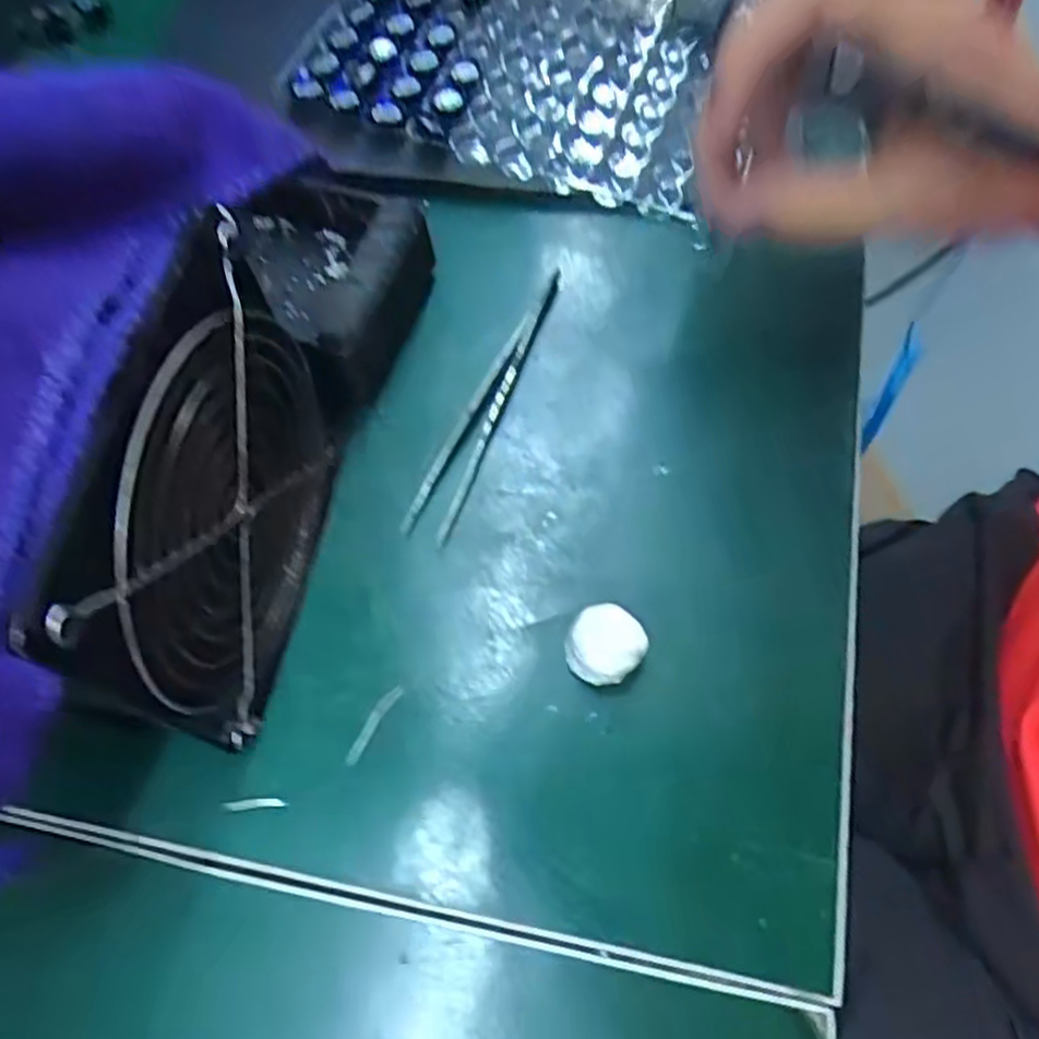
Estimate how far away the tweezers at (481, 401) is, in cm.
31.8
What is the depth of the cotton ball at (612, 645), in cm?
27.6
